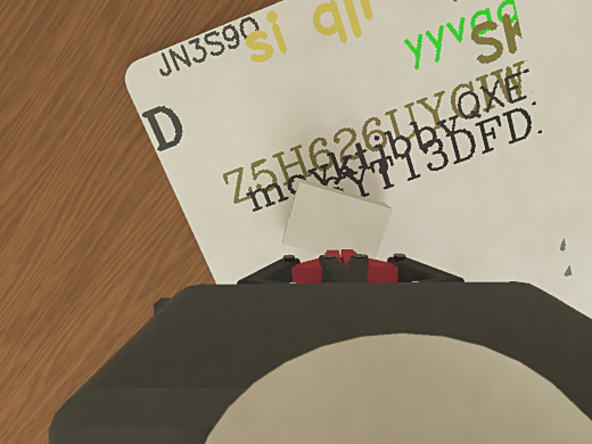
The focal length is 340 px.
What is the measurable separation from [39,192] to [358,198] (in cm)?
21.2

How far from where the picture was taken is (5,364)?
0.867 feet

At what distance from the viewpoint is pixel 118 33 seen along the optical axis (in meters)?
0.208

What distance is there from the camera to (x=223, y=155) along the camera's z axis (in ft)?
0.731

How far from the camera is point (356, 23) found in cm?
20.3

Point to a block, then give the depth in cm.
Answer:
(335, 221), 21.2 cm

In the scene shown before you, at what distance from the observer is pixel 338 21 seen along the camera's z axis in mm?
203

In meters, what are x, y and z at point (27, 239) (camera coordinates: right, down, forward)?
(-0.185, 0.012, 0.240)

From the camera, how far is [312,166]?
0.224 metres

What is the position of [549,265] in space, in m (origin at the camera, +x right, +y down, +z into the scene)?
(0.180, 0.031, 0.239)

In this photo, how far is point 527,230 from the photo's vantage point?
23.3 cm

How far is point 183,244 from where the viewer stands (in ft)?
0.788
